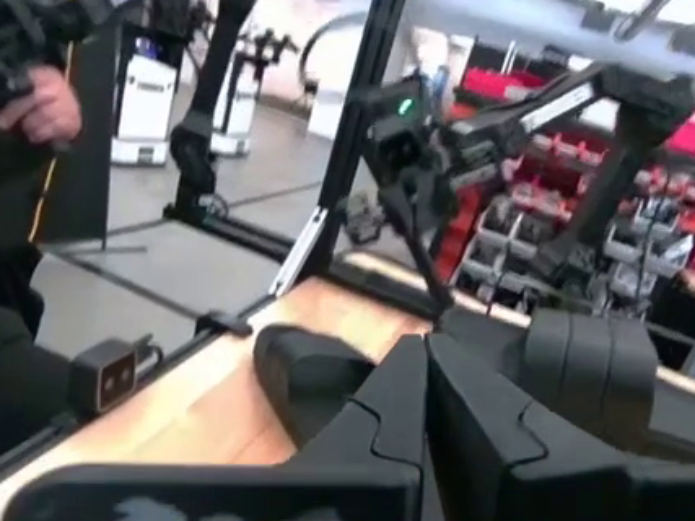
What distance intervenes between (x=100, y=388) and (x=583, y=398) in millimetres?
340

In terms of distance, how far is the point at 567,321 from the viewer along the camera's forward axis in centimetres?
31.6

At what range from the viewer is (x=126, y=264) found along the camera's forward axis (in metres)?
2.202

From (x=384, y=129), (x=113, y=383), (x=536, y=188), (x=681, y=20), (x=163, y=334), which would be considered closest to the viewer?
(x=113, y=383)

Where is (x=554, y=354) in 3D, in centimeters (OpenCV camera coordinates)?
(11.9, 5.4, 29.7)

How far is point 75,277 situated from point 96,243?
275 mm

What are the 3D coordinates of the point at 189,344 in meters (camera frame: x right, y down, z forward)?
(-0.161, 0.086, 0.545)

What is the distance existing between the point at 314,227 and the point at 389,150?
0.210m

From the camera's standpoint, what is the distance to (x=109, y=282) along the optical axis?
2035 millimetres

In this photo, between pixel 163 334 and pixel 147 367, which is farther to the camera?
pixel 163 334

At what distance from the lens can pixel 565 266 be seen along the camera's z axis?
714mm

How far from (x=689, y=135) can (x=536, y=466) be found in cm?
209.1

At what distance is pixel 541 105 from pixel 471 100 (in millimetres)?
1715

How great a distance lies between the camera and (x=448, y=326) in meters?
0.336

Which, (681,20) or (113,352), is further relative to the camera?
(681,20)

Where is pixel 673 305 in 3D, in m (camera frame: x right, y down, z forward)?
(1.230, 0.169, 1.921)

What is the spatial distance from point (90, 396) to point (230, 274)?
2000mm

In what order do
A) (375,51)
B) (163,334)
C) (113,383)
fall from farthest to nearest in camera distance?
(163,334) → (375,51) → (113,383)

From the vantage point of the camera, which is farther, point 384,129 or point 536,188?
point 536,188

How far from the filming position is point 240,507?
3.5 cm

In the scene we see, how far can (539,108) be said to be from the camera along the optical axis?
633mm

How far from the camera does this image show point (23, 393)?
62.8 cm

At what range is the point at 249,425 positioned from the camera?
0.457m
